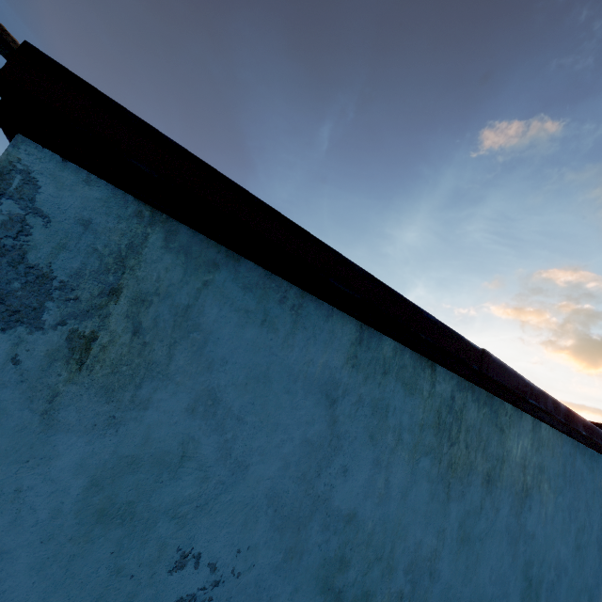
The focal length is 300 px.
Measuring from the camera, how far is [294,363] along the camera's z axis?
157 centimetres

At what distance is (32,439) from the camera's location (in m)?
1.01

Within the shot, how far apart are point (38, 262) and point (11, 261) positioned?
67mm

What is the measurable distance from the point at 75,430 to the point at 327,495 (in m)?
1.26

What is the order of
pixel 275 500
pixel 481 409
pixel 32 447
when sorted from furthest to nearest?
pixel 481 409 > pixel 275 500 > pixel 32 447

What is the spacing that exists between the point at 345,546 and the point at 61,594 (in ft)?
4.30

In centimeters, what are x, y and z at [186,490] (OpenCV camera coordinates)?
(-48, 79, 126)

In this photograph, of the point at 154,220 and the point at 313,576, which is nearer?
the point at 154,220

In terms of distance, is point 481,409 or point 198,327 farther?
point 481,409

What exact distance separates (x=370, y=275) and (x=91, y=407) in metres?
1.45

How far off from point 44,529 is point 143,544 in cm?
34

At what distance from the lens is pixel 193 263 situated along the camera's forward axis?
51.7 inches

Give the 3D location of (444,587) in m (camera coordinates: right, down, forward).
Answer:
(1.02, 2.04, 2.14)

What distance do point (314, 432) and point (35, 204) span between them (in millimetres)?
1543

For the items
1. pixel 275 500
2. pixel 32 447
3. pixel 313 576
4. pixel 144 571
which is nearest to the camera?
pixel 32 447

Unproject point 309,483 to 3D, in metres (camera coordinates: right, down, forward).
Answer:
(0.05, 0.96, 1.58)

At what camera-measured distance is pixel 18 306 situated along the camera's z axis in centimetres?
100

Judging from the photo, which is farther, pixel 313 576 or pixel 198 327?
pixel 313 576

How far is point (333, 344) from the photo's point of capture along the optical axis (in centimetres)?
171

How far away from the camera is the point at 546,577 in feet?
9.91

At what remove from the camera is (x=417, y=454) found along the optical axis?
2.05 meters

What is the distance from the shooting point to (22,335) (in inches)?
39.6

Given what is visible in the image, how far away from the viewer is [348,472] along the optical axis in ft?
5.65
